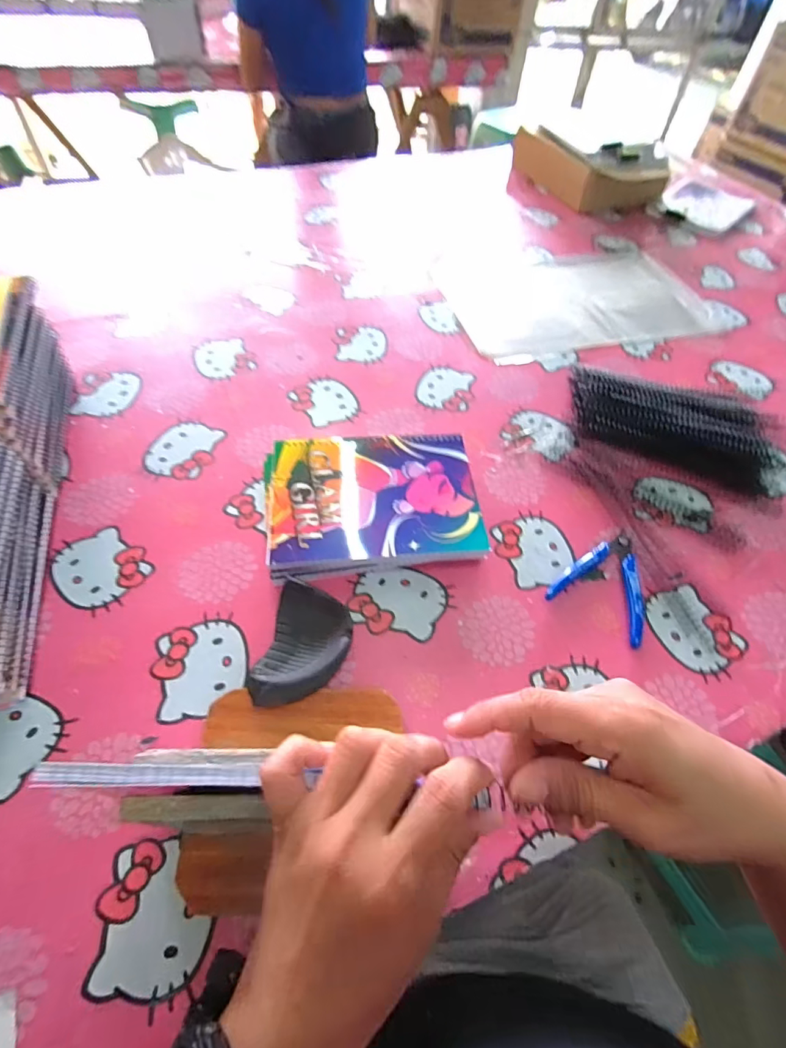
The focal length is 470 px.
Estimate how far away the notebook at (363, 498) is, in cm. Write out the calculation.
Edge pixels: (265, 512), (477, 495)
Real size across the view ≈ 20.6 cm
Apparent size = √((477 − 265)² + (512 − 495)²) = 213 px
Depth = focal length × real size / apparent size = 470 × 20.6 / 213 = 45.5 cm
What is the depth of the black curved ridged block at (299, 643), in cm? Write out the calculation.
Edge pixels: (315, 586), (266, 708)
Real size across the view ≈ 10.7 cm
Apparent size = √((315 − 266)² + (708 − 586)²) = 131 px
Depth = focal length × real size / apparent size = 470 × 10.7 / 131 = 38.4 cm
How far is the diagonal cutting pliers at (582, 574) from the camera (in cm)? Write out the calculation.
Edge pixels: (547, 589), (642, 642)
Real size across the view ≈ 10.3 cm
Apparent size = √((642 − 547)² + (642 − 589)²) = 109 px
Depth = focal length × real size / apparent size = 470 × 10.3 / 109 = 44.4 cm
